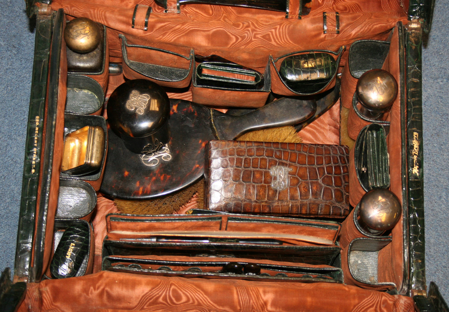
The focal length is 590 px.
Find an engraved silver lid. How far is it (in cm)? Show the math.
Location: (379, 210)
Opposite edges: (372, 233), (385, 188)
Apparent span = √((385 - 372)² + (233 - 188)²) = 47 px
Physical span ≈ 4.7 cm
Depth = focal length × physical span / apparent span = 590 × 4.7 / 47 = 59.0 cm
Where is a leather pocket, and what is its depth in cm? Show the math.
Location: (229, 85)
Opposite edges: (192, 81), (269, 89)
Apparent span = √((269 - 192)² + (89 - 81)²) = 77 px
Physical span ≈ 9.0 cm
Depth = focal length × physical span / apparent span = 590 × 9.0 / 77 = 69.0 cm
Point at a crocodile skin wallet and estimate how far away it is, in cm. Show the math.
Location: (277, 178)
Opposite edges: (205, 174), (348, 183)
Apparent span = √((348 - 205)² + (183 - 174)²) = 143 px
Physical span ≈ 16.2 cm
Depth = focal length × physical span / apparent span = 590 × 16.2 / 143 = 66.8 cm
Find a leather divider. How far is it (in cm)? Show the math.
Location: (219, 268)
Opposite edges: (102, 264), (341, 273)
Apparent span = √((341 - 102)² + (273 - 264)²) = 239 px
Physical span ≈ 24.5 cm
Depth = focal length × physical span / apparent span = 590 × 24.5 / 239 = 60.5 cm
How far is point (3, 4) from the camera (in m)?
0.867
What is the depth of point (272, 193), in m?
0.667
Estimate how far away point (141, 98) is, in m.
0.634
